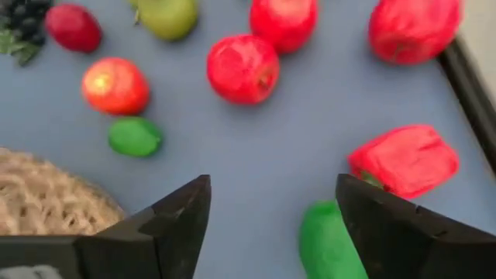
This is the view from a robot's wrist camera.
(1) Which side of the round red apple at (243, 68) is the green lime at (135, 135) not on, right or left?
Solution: right
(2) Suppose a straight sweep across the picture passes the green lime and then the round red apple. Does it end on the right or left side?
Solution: right
